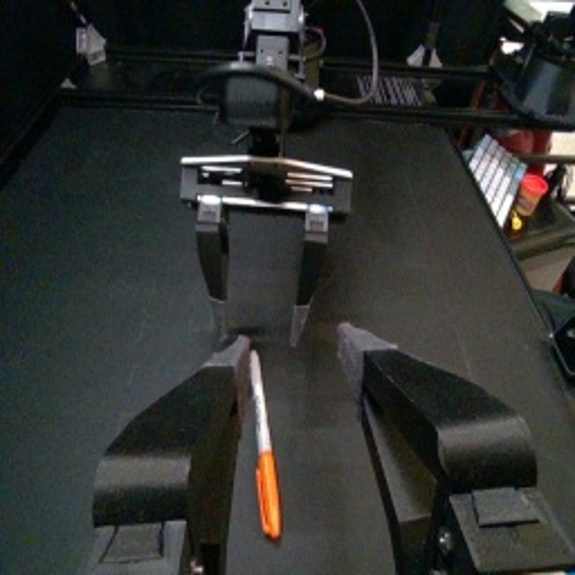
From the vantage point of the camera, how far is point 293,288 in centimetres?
45.3

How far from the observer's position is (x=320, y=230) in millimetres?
299

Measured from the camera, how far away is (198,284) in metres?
0.444

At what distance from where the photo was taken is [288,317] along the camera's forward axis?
42.6 centimetres
